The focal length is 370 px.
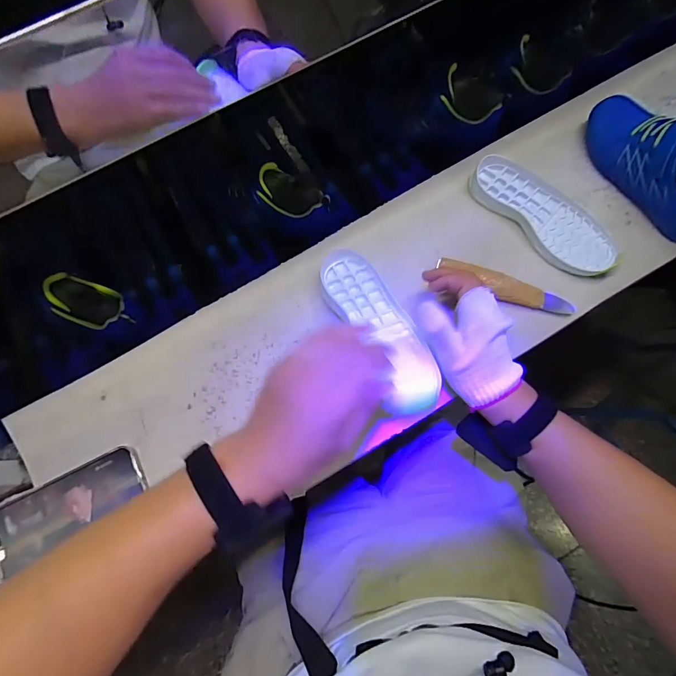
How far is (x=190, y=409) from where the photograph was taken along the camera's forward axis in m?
0.44

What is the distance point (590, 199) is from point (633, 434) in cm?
83.5

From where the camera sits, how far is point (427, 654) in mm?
336

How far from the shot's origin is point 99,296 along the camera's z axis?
0.47 metres

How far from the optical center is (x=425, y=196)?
19.95 inches

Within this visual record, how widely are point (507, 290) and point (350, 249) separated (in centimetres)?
20.0

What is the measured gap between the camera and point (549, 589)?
462mm

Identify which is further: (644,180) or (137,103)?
(644,180)

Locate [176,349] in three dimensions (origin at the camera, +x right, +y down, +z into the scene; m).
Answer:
(-0.202, 0.014, 0.462)

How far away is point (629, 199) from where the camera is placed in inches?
18.88

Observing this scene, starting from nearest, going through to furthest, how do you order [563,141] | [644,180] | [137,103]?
1. [137,103]
2. [644,180]
3. [563,141]

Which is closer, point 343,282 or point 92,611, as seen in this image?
point 92,611

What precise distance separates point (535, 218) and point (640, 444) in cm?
89.0

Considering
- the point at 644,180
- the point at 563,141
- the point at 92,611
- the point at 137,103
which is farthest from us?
the point at 563,141

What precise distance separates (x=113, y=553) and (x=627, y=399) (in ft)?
4.16

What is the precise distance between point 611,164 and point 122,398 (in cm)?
68.3

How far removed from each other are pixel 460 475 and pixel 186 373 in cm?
39.8

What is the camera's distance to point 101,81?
1.250 feet

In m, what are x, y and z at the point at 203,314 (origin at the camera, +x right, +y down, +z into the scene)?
(-0.172, -0.030, 0.471)

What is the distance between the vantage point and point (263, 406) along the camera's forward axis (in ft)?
0.98

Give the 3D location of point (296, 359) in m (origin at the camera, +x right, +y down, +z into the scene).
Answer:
(-0.035, 0.018, 0.306)

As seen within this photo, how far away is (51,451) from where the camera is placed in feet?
1.38
